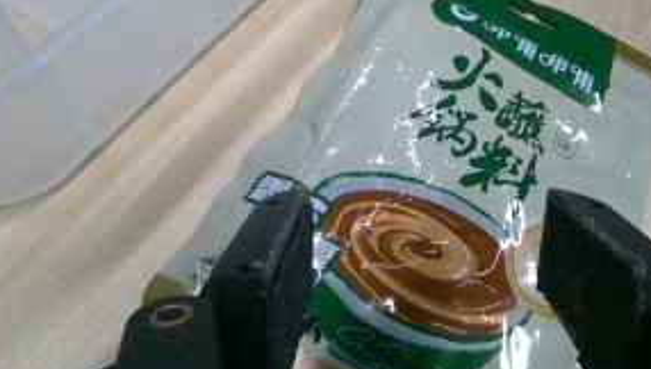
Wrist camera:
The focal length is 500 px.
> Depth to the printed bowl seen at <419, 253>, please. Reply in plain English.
0.139 metres from the camera.
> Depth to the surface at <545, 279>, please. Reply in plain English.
0.099 metres from the camera.
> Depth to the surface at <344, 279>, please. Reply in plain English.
0.135 metres from the camera.
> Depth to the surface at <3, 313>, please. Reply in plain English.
0.137 metres from the camera.
